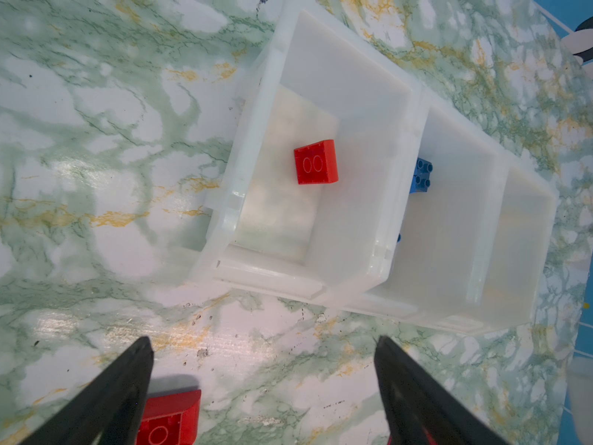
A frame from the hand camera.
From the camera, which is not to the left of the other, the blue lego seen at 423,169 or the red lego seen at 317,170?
the blue lego
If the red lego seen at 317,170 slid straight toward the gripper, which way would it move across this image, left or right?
left
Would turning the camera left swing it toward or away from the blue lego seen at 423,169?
away from
